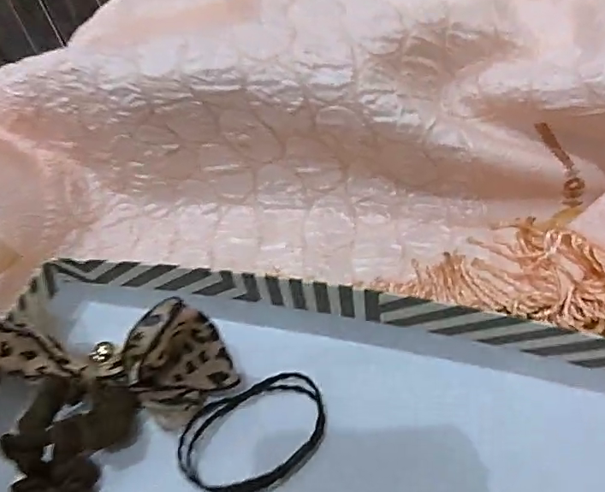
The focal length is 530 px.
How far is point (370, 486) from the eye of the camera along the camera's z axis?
0.615 feet

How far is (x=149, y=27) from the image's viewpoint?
0.278 m

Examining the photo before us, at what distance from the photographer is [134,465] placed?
20.9 centimetres

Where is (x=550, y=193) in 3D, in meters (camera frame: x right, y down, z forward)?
(0.136, -0.036, 0.268)

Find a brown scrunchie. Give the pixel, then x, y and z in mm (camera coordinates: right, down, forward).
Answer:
[58,457], at (-105, 87, 194)

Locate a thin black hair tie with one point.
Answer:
(256, 446)

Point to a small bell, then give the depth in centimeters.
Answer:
(123, 355), 21.4 centimeters

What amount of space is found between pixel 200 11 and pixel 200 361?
0.196m

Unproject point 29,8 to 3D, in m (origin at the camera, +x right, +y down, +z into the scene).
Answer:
(-0.326, -0.332, 0.566)

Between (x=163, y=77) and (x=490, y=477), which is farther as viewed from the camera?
(x=163, y=77)

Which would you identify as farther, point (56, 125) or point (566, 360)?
point (56, 125)

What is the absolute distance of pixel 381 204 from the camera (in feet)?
0.981

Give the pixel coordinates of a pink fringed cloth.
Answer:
(431, 89)

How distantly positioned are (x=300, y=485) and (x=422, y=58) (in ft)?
0.702

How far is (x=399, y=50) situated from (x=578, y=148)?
10.6cm

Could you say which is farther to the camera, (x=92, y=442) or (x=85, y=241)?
(x=85, y=241)

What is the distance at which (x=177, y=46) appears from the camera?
26.3 cm

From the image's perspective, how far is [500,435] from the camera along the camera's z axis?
194mm

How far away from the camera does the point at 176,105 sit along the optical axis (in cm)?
27.2

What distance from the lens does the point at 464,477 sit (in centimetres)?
18.4

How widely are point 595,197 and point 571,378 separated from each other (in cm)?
11.3
